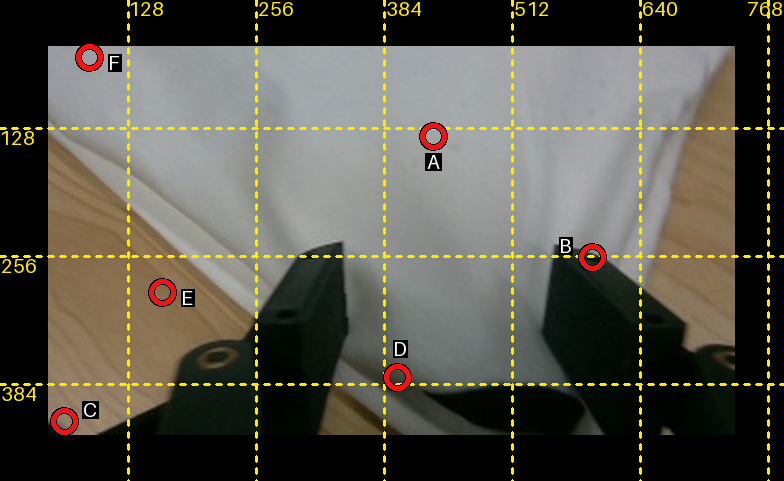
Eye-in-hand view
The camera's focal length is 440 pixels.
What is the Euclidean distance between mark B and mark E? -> 10.8 centimetres.
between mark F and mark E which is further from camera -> Mark F.
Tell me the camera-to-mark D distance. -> 9.2 centimetres.
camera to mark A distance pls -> 13.5 centimetres.
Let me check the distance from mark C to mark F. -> 11.8 centimetres.
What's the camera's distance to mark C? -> 10.3 centimetres.
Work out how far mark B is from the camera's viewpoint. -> 8.8 centimetres.
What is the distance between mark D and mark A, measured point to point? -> 7.5 centimetres.
